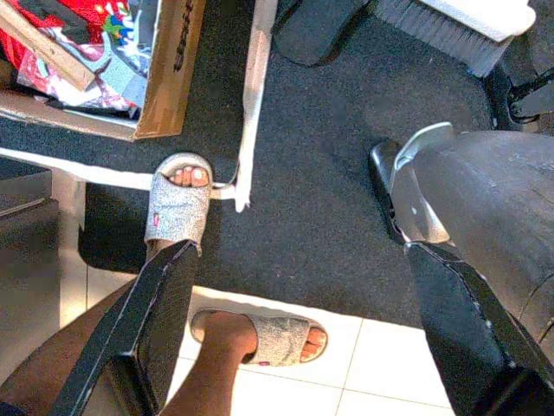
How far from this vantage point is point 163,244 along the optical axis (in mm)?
609

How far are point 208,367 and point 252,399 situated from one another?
28.5 cm

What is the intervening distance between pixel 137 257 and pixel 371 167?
1.588ft

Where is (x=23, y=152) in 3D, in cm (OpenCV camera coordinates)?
(-47.9, -9.5, 65.6)

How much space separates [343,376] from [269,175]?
0.47 m

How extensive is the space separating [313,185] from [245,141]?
0.15m

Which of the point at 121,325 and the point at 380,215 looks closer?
the point at 121,325

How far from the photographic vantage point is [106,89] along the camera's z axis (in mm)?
538

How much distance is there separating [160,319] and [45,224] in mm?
691

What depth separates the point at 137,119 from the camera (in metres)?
0.58

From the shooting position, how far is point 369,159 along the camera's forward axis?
2.059 ft

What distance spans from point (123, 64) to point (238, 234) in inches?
13.46

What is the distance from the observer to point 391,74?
59.3 cm

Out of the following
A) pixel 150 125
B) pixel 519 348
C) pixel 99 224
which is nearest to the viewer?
pixel 519 348

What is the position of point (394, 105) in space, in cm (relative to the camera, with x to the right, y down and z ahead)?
(19.6, -16.8, 60.5)

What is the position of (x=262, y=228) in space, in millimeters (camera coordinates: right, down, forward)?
(-33, 47, 670)

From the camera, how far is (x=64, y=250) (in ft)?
2.32

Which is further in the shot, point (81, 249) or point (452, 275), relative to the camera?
point (81, 249)

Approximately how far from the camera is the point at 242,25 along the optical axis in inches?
22.87

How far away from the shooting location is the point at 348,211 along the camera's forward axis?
65.4 cm

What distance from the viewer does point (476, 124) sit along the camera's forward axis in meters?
0.61

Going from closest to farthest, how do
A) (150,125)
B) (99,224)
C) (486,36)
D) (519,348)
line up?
(519,348) → (150,125) → (486,36) → (99,224)

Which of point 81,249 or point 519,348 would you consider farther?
point 81,249
